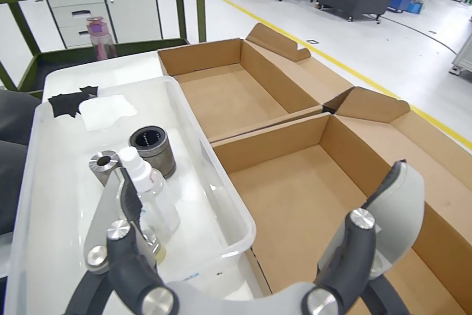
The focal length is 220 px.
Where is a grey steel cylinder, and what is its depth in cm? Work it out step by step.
Location: (160, 158)
Edges: (139, 129), (176, 166)
Apparent size = sqrt((176 - 139)**2 + (166 - 129)**2) = 52 px
Real size ~ 7.6 cm
Distance = focal length * real size / apparent size = 220 * 7.6 / 52 = 32.2 cm
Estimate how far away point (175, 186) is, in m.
0.340
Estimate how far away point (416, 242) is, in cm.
28.4
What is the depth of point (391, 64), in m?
2.311
